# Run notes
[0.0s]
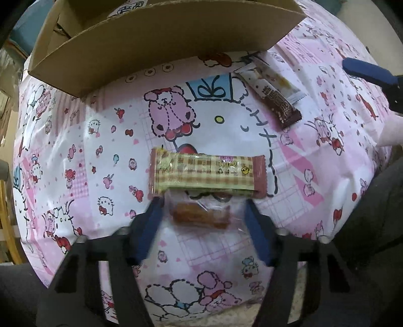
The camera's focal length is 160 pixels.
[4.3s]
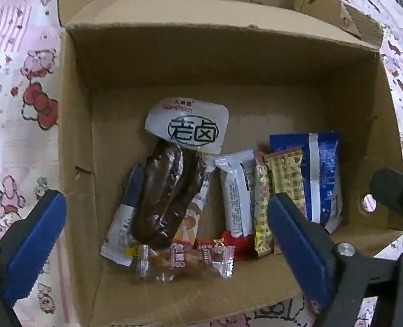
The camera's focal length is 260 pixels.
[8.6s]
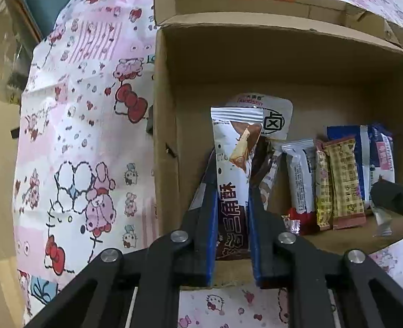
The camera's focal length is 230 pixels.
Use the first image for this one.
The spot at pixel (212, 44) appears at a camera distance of 14.4 cm.
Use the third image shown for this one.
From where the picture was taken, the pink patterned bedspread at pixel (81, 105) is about 28.3 cm away.
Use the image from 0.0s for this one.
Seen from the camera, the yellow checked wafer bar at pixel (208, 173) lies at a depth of 11.6 cm.
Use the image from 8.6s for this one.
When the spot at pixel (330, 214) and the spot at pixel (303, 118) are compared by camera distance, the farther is the spot at pixel (303, 118).
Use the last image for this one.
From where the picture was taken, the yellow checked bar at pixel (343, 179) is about 20.6 cm away.
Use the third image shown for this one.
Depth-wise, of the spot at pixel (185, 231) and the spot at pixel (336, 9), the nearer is the spot at pixel (185, 231).
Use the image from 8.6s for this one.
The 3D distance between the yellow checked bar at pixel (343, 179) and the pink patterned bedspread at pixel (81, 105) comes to 34.1 cm.
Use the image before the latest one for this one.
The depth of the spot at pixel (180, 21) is 14.5 cm.
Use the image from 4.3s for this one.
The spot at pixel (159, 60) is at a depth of 18.6 cm.
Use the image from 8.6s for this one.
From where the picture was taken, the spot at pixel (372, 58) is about 17.2 cm away.
